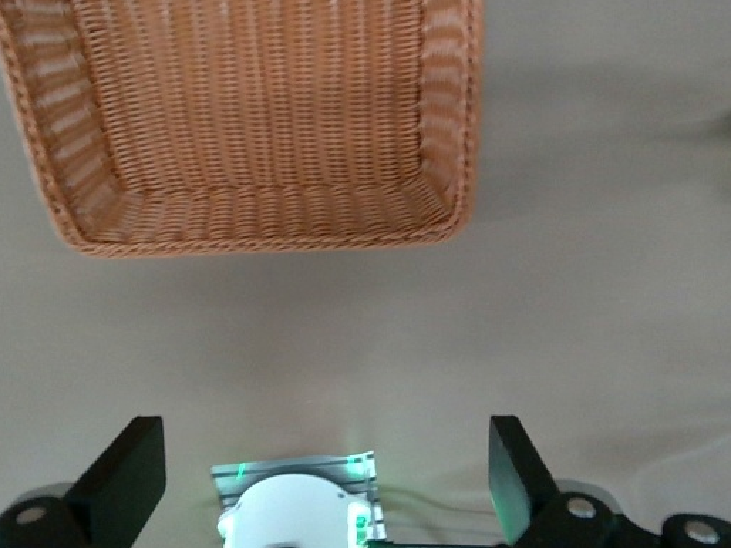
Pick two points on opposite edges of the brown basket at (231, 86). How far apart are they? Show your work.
Actual size ≈ 33.9 cm
Opposite edges: (10, 93), (478, 80)
Apparent size = sqrt((478 - 10)^2 + (93 - 80)^2) = 468 px
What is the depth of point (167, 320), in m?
0.557
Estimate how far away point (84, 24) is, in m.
0.431
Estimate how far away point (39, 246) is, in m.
0.516
